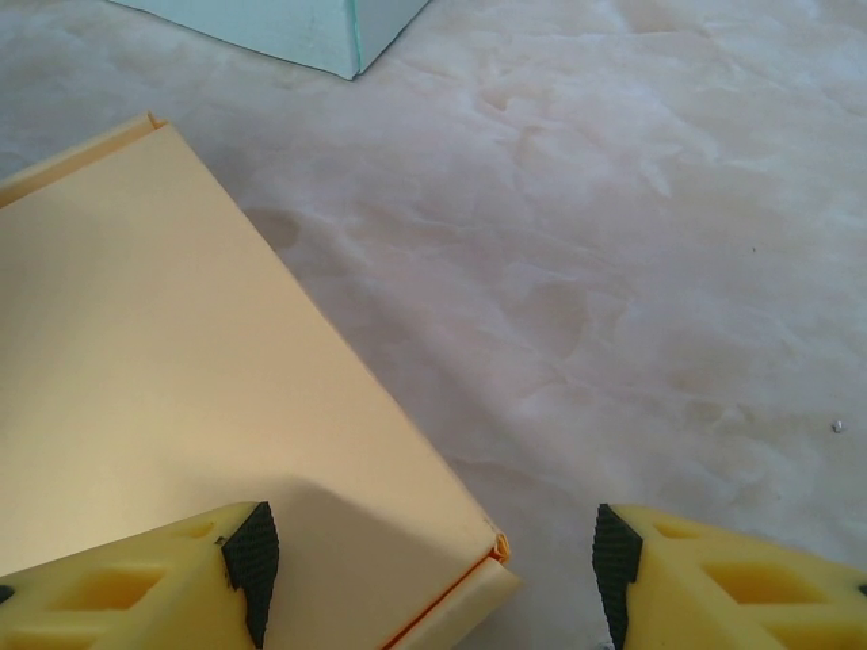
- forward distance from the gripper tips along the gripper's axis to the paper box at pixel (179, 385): 3 cm
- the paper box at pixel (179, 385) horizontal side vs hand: left
